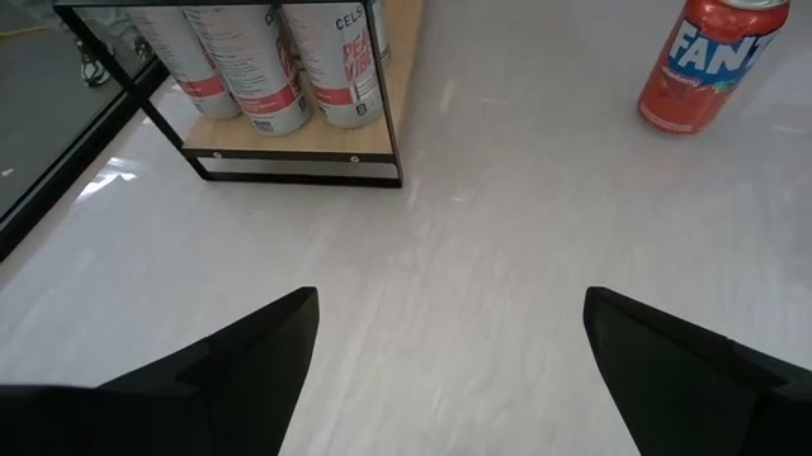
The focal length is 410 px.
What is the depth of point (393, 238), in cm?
35.0
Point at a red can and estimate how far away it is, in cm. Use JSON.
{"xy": [726, 29], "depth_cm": 28.5}
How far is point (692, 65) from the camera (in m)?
0.314
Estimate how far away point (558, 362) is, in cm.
28.8
